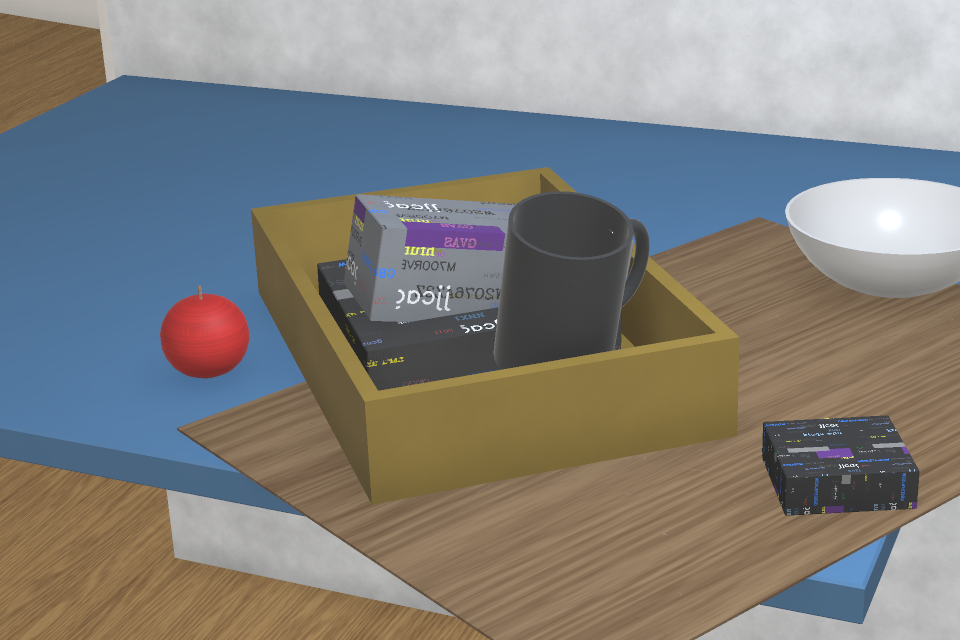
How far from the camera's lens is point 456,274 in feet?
4.136

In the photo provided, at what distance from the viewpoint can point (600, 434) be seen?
1177mm

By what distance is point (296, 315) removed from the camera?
1311 mm

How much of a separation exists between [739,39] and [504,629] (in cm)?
94.5

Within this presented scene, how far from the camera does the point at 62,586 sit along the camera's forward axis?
2338 millimetres

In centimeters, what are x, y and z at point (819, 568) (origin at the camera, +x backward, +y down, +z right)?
(-105.4, 14.9, 20.4)

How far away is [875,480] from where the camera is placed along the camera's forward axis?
110.4 centimetres

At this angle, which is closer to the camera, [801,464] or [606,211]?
[801,464]

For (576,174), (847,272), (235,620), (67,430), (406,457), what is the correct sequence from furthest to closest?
(235,620) > (576,174) > (847,272) > (67,430) > (406,457)

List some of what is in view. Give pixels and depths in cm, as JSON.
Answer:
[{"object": "bowl", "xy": [881, 228], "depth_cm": 150.4}, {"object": "box", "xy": [839, 465], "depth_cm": 111.1}]

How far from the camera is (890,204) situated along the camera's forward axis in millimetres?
1508

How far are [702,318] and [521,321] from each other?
0.436 feet

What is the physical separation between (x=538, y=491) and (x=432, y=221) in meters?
0.226

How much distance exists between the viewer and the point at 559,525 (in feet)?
3.645

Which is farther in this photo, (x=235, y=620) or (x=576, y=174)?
(x=235, y=620)

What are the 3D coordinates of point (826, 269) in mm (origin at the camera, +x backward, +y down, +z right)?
(-1406, -40, 277)

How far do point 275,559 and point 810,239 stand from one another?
113.7 centimetres

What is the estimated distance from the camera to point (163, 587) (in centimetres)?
232.6
